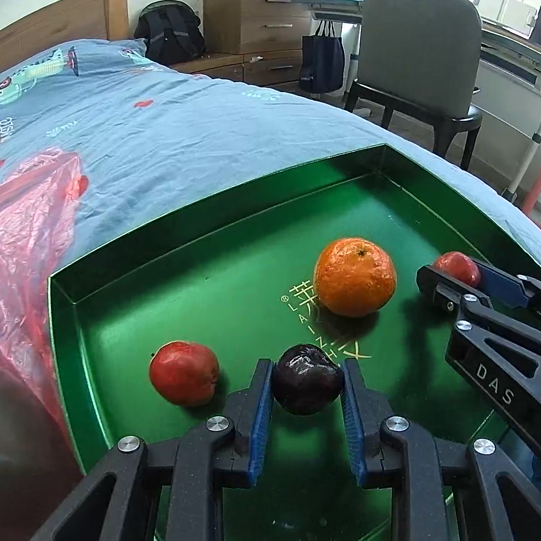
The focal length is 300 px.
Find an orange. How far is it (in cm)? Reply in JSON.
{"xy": [354, 276], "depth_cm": 14.6}
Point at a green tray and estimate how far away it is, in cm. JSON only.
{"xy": [218, 274], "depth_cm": 18.6}
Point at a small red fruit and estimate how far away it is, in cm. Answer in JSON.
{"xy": [183, 371], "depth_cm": 11.9}
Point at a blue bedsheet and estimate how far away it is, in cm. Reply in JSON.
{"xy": [159, 139], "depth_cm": 30.1}
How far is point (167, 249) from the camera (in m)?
0.190
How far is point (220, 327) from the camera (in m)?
0.165
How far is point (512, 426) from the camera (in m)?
0.078
